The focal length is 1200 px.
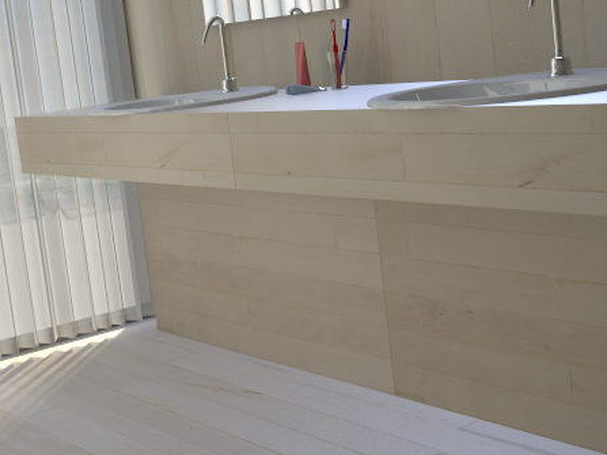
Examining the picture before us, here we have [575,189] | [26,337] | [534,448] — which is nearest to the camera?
[575,189]

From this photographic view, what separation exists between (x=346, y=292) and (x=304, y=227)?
0.73ft

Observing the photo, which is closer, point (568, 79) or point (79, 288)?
point (568, 79)

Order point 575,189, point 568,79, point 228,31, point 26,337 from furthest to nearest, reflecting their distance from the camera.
point 26,337, point 228,31, point 568,79, point 575,189

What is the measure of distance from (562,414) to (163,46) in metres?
1.92

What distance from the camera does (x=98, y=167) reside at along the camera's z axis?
326cm

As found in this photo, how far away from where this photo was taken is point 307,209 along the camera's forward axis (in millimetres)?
3205

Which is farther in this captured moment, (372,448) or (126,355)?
(126,355)

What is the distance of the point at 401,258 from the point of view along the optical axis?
2.93 m

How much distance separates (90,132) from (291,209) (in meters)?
0.59

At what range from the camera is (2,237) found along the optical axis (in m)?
3.80

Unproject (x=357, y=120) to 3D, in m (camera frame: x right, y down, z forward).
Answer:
(0.10, -0.21, 2.33)

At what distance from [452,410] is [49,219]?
1594 mm

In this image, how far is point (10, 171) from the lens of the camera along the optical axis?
3.74 metres

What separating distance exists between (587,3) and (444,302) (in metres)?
0.76

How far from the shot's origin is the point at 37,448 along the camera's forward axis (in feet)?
9.68

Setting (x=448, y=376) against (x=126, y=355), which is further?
(x=126, y=355)

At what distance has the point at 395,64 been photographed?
3.01 meters

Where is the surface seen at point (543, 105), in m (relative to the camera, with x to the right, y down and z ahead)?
(0.39, -0.20, 1.95)

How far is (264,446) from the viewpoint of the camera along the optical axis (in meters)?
2.80

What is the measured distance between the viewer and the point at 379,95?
2.46 metres

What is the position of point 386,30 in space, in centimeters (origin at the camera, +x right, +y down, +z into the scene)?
(21, -50, 302)

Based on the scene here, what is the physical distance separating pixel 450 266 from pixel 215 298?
3.53ft
